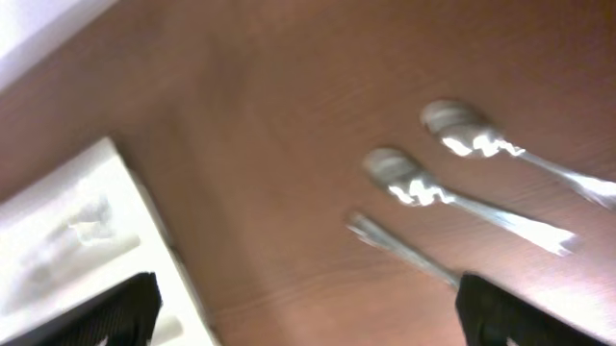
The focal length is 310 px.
1. Is the tool tip left of the spoon located at (398,176)?
A: No
B: Yes
B: Yes
2. What's the camera's distance to the spoon located at (398,176)?
A: 0.16 m
B: 1.04 m
C: 0.56 m
D: 0.30 m
D: 0.30 m
